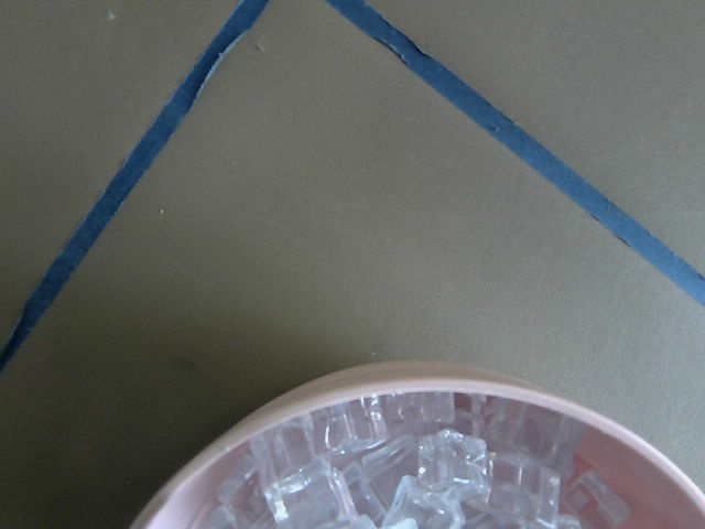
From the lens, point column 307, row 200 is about 22.7 cm away.
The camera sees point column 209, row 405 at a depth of 24.0 cm.
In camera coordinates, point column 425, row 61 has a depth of 21.9 cm.
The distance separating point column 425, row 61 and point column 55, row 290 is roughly 19.5 cm.
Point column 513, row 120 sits 22.2 cm from the camera.
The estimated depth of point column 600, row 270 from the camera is 23.1 cm.
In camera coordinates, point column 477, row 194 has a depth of 22.7 cm.
